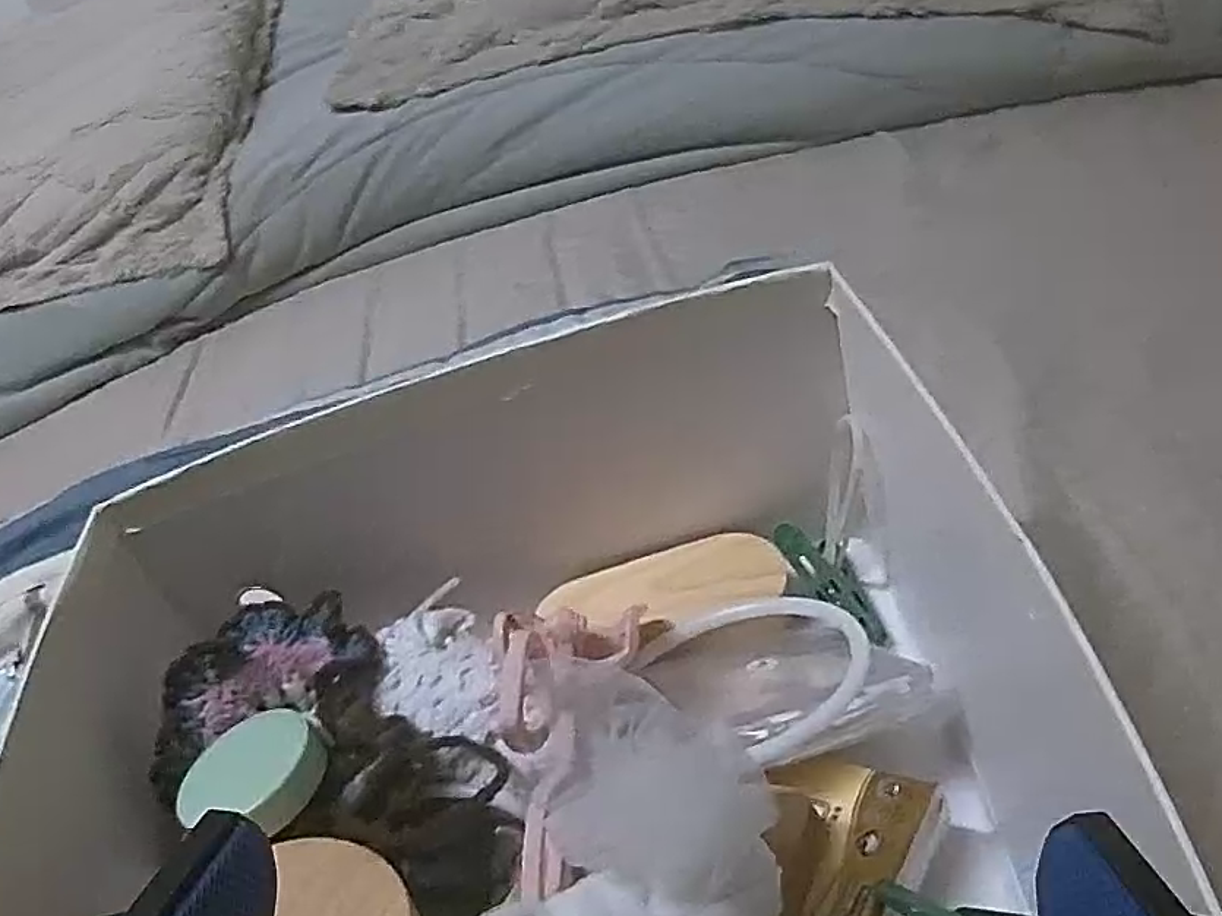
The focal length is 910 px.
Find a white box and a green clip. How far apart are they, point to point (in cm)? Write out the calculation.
White box: pixel (518, 468), depth ≈ 28.7 cm
Green clip: pixel (818, 567), depth ≈ 29.9 cm
Difference in the image plane ≈ 10.3 cm
Depth difference = 29.9 - 28.7 = 1.2 cm
Straight-line distance = √(difference in the image plane² + depth difference²) = √(10.3² + 1.2²) = 10.4 cm
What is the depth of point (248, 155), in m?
0.62
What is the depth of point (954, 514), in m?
0.20
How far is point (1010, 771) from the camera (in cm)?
20.9
